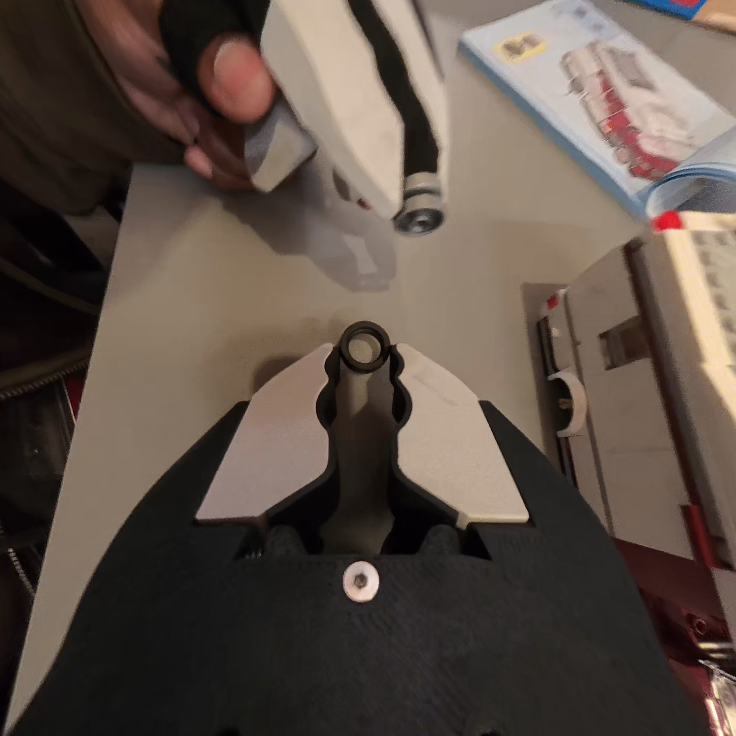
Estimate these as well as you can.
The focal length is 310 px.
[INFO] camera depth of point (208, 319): 17 cm
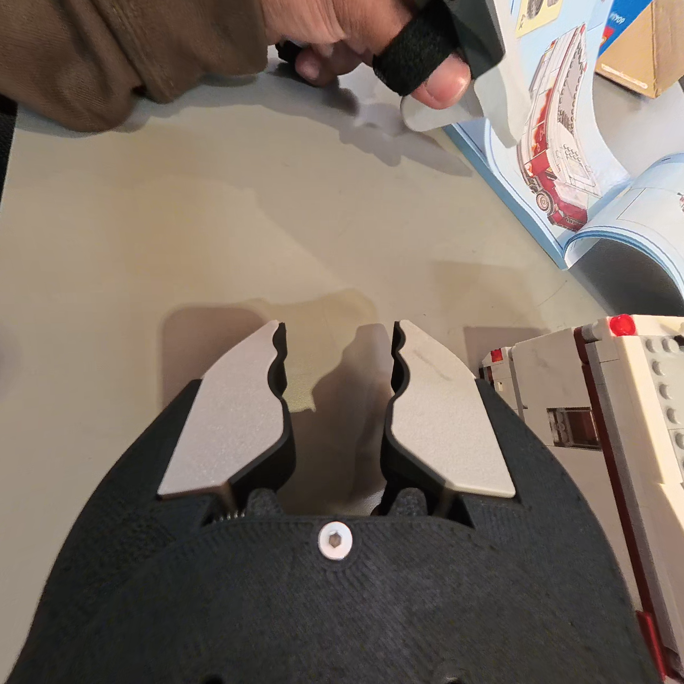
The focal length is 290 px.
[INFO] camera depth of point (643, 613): 9 cm
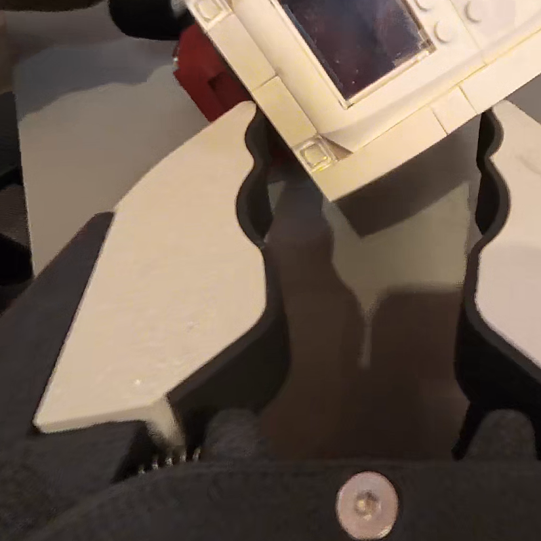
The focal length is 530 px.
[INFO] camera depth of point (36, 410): 7 cm
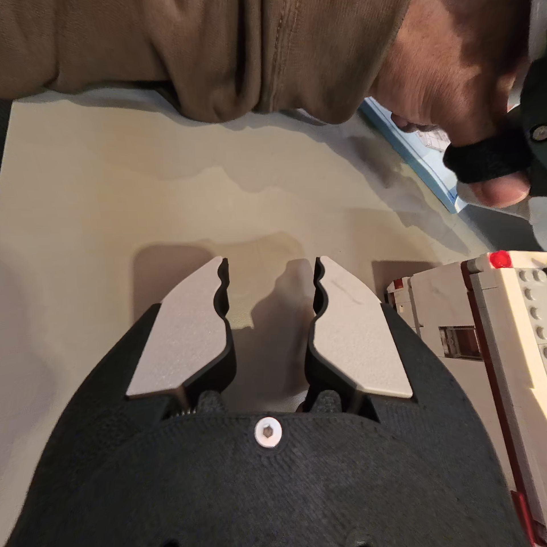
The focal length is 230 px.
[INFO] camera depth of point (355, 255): 17 cm
